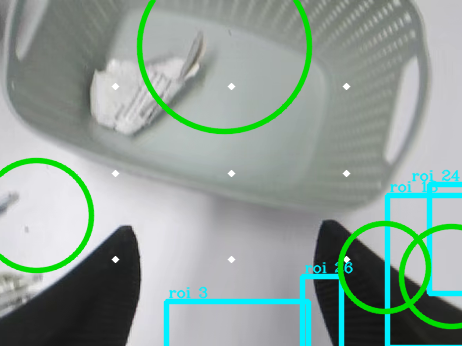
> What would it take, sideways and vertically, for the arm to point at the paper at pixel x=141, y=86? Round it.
About 6 cm left and 2 cm up.
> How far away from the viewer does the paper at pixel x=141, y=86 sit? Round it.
Maybe 27 cm.
